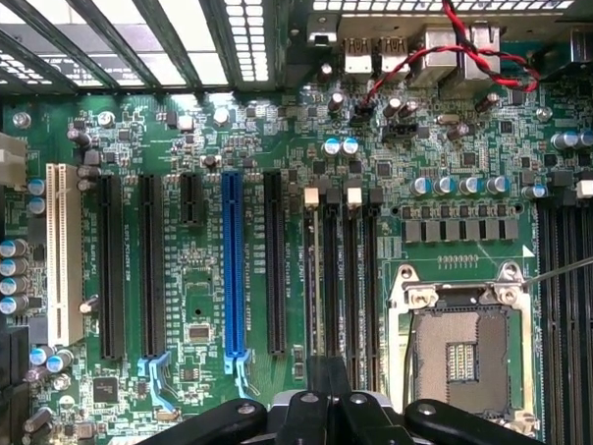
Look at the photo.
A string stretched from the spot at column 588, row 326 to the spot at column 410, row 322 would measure 3.8 inches.
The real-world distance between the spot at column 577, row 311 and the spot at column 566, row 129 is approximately 3.9 inches.
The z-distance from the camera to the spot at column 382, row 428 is 3.4 inches.
